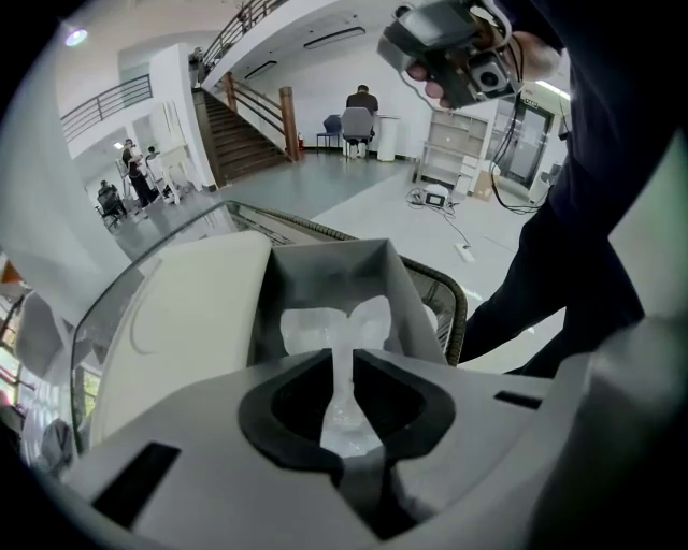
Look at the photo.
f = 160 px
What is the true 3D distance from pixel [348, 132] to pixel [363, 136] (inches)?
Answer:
Roughly 9.2in
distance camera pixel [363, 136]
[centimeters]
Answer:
Roughly 191.9cm
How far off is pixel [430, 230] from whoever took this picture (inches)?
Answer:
Roughly 57.3in
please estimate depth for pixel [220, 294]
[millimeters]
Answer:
Roughly 102mm
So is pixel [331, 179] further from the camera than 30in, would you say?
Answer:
Yes
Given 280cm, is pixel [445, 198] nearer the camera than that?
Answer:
Yes
